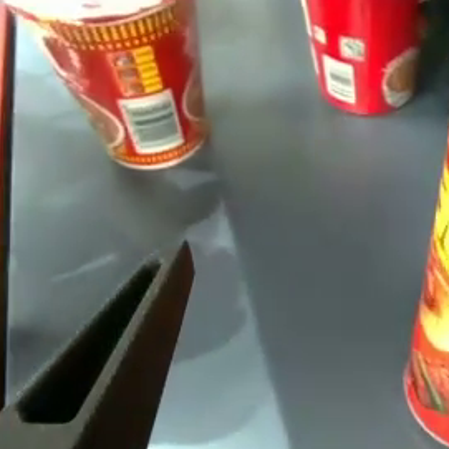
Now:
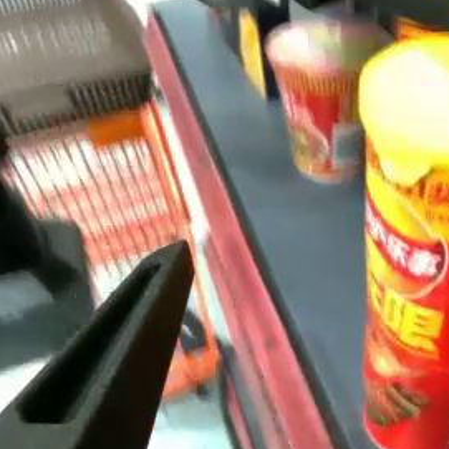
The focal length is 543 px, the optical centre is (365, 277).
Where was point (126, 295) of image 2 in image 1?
on the gripper
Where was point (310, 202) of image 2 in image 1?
[100, 209]
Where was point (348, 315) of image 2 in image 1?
hidden
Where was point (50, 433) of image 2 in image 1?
on the gripper
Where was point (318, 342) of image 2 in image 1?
out of view
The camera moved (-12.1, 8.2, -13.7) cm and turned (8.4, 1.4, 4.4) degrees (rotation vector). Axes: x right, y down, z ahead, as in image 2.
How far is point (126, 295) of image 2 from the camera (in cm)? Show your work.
In image 1: it moves with the camera, so can't triangulate
Depth ~ 10.0 cm
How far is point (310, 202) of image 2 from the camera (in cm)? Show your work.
In image 1: (100, 209)
Lens distortion: small
Corrected for the turn = (100, 209) rotated by (-8.4, -1.4, -4.4) degrees = (83, 310)
Disparity in x = 83 - 310 = -227 px
Pixels from centre = 83 - 365 = -282 px
Depth = (focal length * move right - pixels from centre * move ahead) / disparity = (543 * (-12.1) - (-282) * (-13.7)) / (-227) = (-6570.3 - 3863.4) / (-227) = -10433.7 / (-227) = 46.0 cm
